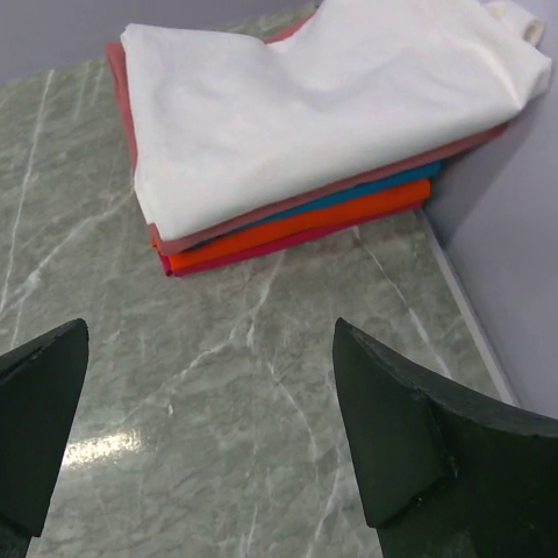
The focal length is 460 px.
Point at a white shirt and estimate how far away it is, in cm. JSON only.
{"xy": [308, 105], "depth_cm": 32.7}
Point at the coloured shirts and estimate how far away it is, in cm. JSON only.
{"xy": [308, 224], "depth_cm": 39.1}
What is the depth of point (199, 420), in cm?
37.5
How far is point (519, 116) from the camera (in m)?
0.32
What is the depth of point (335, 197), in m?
0.37
